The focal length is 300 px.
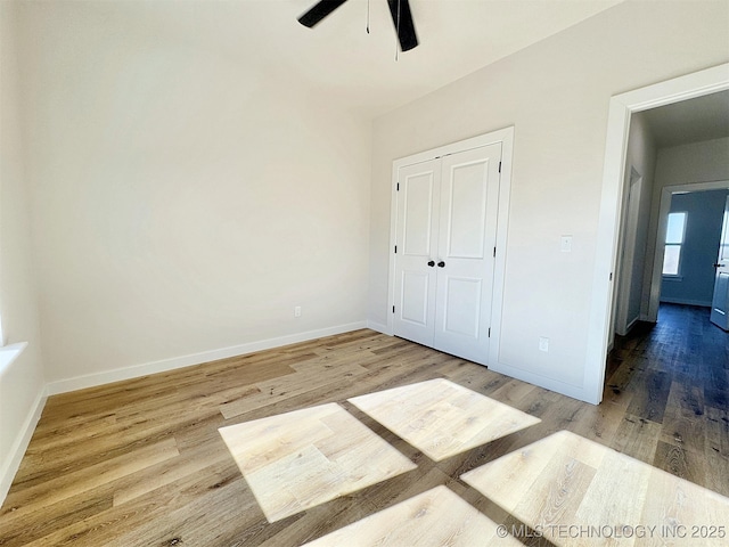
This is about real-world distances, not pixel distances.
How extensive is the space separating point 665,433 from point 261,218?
11.5 ft

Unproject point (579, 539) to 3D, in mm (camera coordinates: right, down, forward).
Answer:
(831, 1029, 1157)

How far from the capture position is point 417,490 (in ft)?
4.53

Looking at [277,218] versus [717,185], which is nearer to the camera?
[277,218]

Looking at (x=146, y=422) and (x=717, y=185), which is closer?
(x=146, y=422)

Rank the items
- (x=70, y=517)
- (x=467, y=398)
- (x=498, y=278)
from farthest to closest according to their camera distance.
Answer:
(x=498, y=278) → (x=467, y=398) → (x=70, y=517)

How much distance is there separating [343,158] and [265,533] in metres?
3.45

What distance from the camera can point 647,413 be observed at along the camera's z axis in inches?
81.4

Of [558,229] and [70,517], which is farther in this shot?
[558,229]

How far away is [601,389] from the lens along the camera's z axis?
220 cm

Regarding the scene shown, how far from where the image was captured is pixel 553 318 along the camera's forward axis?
7.79 feet

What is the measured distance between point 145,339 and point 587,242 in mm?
3574

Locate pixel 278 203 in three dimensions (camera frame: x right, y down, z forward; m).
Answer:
(-0.90, -0.74, 3.14)

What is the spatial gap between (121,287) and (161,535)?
192cm

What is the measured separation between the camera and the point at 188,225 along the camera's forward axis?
8.64ft

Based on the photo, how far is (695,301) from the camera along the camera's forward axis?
6004mm

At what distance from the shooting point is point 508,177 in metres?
2.55

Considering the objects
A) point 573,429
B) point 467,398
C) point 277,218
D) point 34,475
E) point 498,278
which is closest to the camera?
point 34,475

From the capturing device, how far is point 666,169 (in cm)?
434

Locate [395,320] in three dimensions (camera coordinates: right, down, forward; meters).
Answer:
(0.39, 0.59, 3.73)

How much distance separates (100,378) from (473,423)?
281 cm

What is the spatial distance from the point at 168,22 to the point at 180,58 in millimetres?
288

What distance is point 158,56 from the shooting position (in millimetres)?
2396
